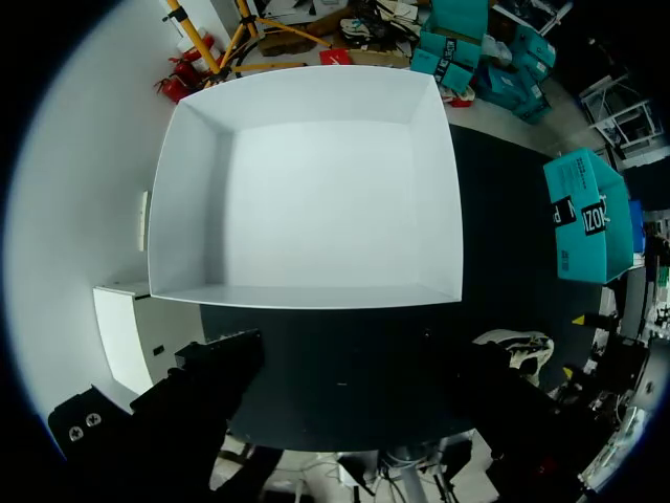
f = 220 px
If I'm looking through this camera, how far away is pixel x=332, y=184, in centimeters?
Approx. 34.2 cm.
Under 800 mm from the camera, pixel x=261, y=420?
Yes.
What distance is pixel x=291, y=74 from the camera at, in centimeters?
Approx. 21.5 cm.
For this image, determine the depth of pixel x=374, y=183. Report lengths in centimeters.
Approx. 34.1 cm.
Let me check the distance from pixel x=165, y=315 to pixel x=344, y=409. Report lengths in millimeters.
Approx. 1524 mm.
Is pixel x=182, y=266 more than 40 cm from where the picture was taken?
No.
